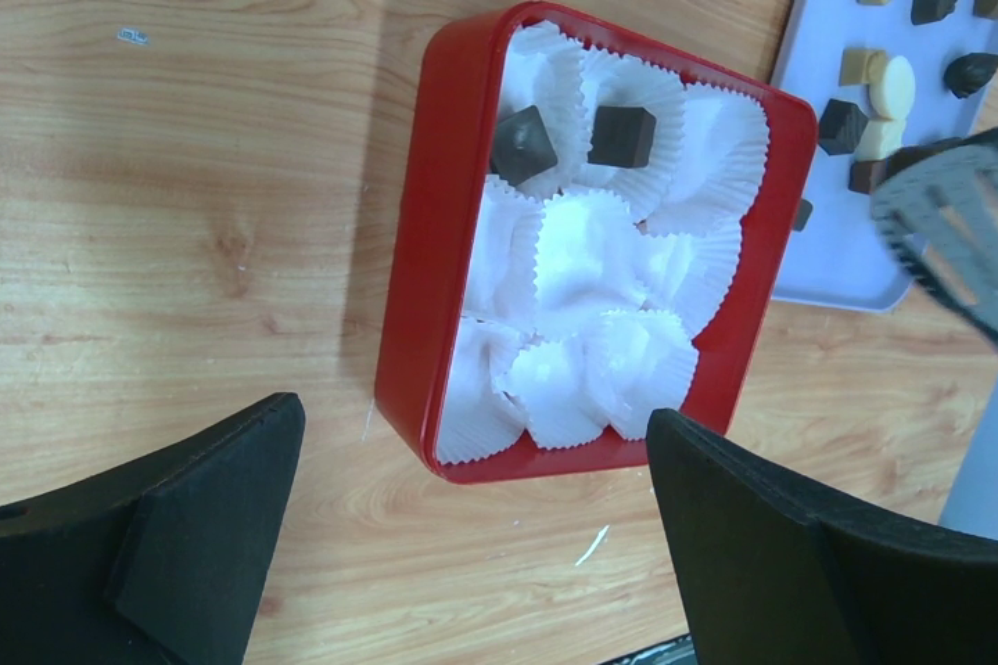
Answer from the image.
How far do I need to slide sideways to line up with the tray at (x=842, y=273)?
A. left: 10.3 inches
B. right: 10.3 inches
-> B.
Check which is nearer my gripper tips — the dark square at (x=625, y=123) or the red box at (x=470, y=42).
A. the dark square
B. the red box
-> B.
Project the fingertip-to-tray at (x=842, y=273) vector onto the approach axis: how long is it?
A. 5.9 inches
B. 9.2 inches
-> B.
